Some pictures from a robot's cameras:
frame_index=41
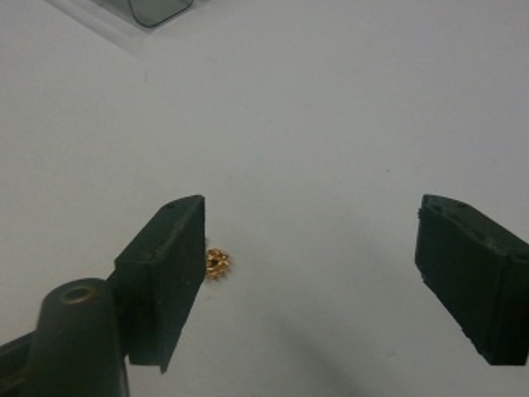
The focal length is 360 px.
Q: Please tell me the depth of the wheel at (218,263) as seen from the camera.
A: 16.7 centimetres.
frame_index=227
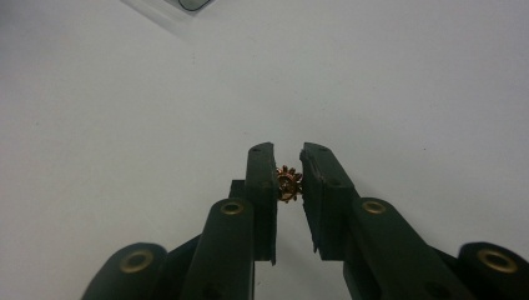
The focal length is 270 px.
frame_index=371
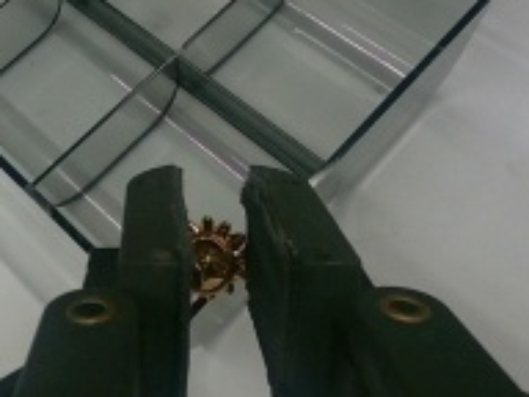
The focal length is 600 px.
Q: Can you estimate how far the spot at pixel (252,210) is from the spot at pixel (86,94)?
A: 12.3 centimetres.
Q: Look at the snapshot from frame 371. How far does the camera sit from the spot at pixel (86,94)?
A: 19.9 centimetres.
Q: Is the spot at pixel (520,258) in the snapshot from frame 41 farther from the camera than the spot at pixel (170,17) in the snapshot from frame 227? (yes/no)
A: No.
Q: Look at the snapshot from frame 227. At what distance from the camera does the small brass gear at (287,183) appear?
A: 10.1 centimetres.
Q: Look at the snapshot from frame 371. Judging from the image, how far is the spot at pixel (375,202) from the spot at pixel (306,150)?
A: 2.6 centimetres.
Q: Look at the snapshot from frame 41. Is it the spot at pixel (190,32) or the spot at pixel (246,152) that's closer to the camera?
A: The spot at pixel (246,152).
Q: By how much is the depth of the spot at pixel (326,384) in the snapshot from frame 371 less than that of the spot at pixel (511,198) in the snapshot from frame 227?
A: 5.6 centimetres.
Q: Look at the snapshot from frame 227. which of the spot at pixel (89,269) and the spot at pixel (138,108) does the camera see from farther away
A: The spot at pixel (138,108).
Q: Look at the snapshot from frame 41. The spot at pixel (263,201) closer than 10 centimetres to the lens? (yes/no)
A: No.
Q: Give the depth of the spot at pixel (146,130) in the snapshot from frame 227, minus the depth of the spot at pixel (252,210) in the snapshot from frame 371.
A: 8.6 centimetres.
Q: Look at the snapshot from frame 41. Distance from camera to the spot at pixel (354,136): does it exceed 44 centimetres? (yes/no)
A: No.
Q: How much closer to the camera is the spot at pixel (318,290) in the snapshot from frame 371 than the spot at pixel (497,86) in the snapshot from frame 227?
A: 8.9 centimetres.
